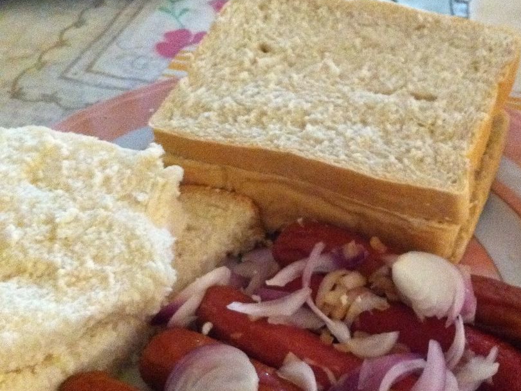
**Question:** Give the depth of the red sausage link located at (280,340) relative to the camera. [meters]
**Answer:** 0.362 m

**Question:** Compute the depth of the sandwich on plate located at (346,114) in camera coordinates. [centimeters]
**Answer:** 41.7 cm

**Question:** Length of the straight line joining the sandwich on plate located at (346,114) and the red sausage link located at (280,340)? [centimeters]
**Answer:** 9.8 cm

